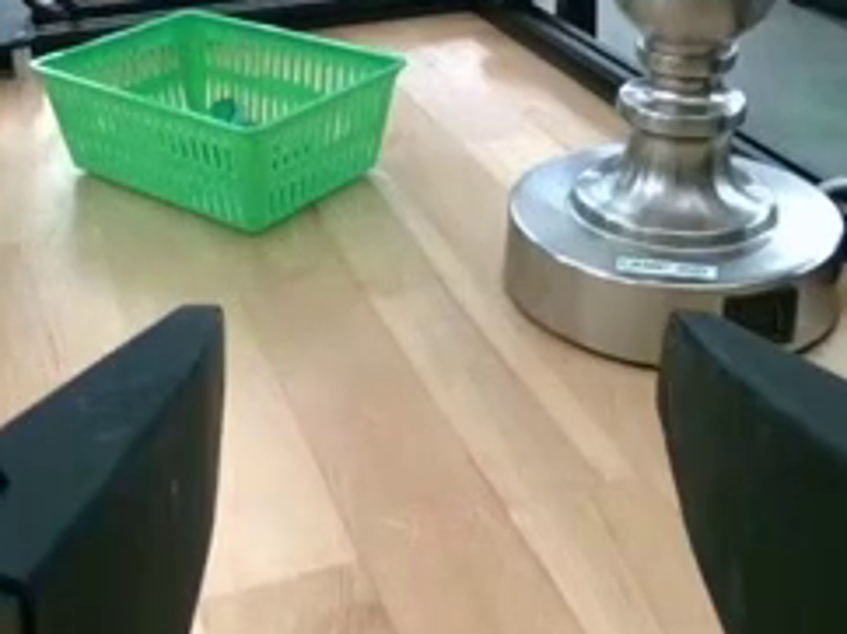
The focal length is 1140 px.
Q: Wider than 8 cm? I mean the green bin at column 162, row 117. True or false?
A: true
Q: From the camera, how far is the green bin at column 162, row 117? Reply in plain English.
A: The z-distance from the camera to the green bin at column 162, row 117 is 19.8 in.
